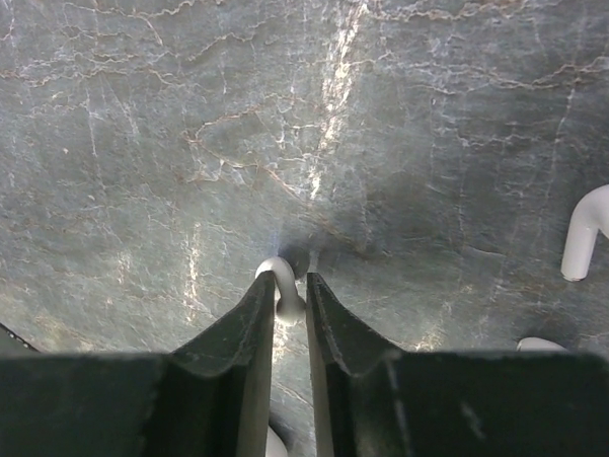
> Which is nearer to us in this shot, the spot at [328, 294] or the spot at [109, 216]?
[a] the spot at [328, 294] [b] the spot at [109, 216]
[a]
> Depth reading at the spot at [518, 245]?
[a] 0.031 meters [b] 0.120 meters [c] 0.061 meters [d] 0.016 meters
[b]
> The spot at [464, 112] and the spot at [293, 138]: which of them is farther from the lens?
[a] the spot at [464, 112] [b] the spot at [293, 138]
[b]
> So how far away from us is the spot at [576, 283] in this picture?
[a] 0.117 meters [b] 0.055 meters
[a]
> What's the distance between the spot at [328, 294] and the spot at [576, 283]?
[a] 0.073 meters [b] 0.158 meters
[a]
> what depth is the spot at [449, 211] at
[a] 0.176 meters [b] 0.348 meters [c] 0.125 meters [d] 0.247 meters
[c]
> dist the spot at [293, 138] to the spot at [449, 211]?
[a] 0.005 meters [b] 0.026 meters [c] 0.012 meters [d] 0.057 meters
[d]
